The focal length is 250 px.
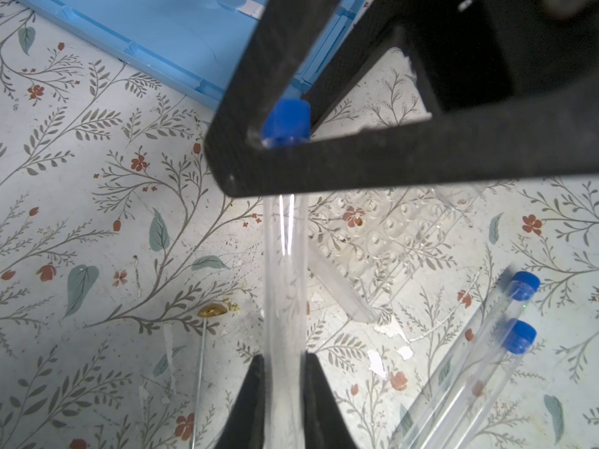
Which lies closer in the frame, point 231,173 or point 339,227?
point 231,173

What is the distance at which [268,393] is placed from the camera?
83mm

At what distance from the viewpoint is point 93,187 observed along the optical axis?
0.614 ft

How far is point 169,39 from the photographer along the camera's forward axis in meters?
0.232

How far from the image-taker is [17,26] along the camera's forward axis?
21.9 cm

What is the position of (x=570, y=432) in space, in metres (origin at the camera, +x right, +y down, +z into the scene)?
(0.189, 0.136, 0.189)

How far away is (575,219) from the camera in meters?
0.246

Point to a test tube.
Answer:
[283,272]

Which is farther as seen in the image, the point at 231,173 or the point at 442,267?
the point at 442,267

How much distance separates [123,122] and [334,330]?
0.769 feet

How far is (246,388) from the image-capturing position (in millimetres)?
75

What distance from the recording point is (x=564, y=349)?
0.207m

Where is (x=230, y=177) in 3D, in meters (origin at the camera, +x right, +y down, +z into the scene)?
(-0.017, -0.011, 0.062)

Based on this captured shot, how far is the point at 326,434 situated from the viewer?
0.060 meters

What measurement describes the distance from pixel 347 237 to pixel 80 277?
0.197 metres

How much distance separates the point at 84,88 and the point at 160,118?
74mm

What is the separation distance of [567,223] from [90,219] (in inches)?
15.88

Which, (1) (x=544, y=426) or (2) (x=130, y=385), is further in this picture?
(1) (x=544, y=426)
